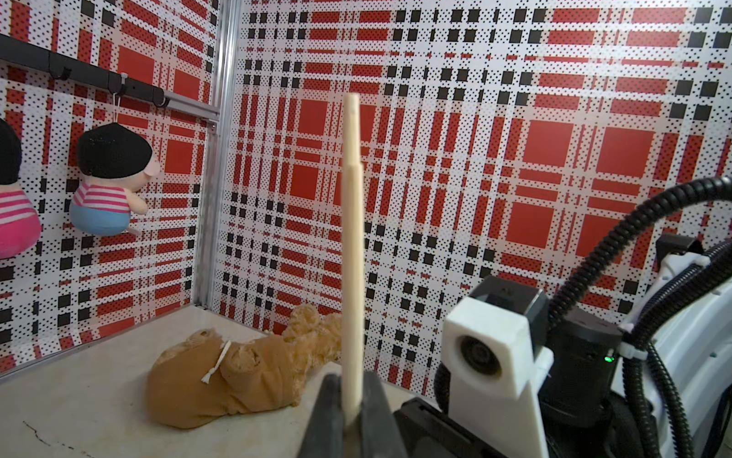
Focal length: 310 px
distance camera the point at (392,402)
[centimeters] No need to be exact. 58 cm.
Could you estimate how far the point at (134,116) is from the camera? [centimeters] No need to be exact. 57 cm.
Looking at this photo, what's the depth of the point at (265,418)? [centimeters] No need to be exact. 48 cm.
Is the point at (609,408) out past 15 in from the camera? No.
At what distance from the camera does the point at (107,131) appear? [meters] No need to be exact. 0.47 m.
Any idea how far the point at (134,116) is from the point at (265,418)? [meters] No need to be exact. 0.57 m.
